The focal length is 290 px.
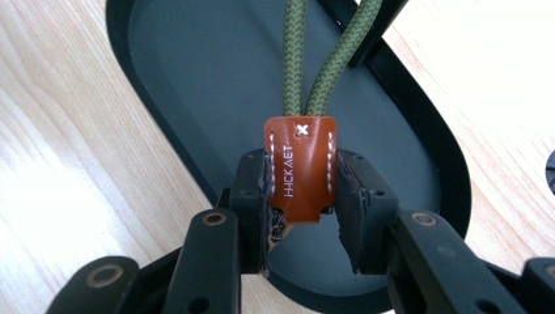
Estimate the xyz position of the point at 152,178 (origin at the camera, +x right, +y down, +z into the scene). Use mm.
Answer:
(-89, 16, 203)

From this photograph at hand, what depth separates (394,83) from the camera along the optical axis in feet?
0.670

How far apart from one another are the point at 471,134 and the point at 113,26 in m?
0.277

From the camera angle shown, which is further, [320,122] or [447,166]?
[447,166]

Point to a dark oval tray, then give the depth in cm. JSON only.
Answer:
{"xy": [177, 79], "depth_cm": 21.2}

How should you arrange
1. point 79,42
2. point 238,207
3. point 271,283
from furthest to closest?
1. point 79,42
2. point 271,283
3. point 238,207

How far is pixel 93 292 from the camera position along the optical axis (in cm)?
5.1

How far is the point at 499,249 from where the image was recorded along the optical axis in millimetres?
207

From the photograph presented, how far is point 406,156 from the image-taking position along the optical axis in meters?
0.210

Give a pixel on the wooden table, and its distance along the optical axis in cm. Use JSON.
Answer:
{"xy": [59, 131], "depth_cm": 20.4}

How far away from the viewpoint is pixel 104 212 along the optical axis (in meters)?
0.199

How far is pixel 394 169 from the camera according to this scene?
0.686 ft

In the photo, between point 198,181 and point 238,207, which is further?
point 198,181

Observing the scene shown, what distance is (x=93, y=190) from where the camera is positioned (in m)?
0.200

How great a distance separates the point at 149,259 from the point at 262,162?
0.151m

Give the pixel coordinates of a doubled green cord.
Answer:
[334,67]

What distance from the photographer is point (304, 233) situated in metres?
0.202

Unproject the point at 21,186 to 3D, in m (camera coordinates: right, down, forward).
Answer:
(-0.180, 0.021, 0.199)

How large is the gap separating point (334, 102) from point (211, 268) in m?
0.180

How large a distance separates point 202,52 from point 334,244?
0.171 metres
